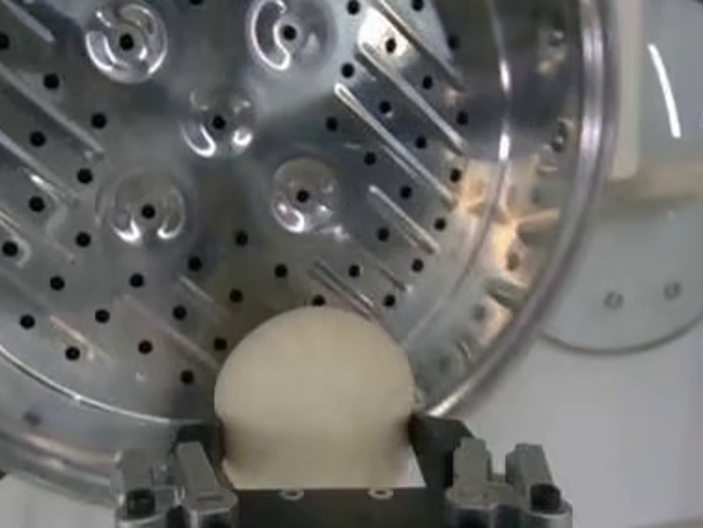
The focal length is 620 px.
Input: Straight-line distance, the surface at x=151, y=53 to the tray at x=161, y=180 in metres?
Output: 0.054
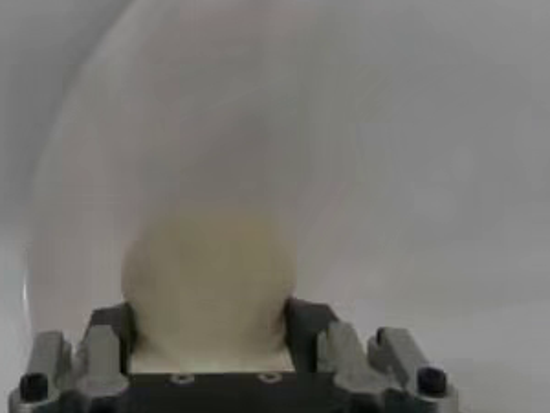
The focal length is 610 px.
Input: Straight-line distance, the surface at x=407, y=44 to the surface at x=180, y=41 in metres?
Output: 0.092
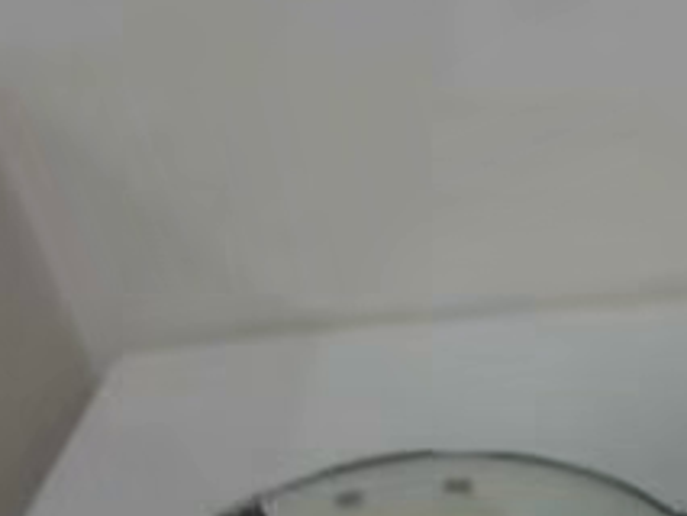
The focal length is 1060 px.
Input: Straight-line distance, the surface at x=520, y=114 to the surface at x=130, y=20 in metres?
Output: 0.239
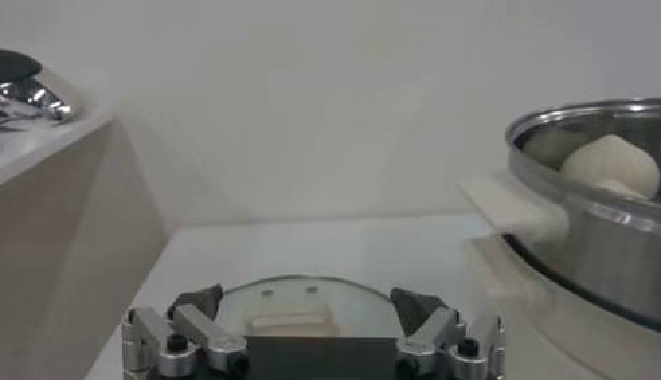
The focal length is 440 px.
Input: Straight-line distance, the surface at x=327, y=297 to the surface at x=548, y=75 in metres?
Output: 0.434
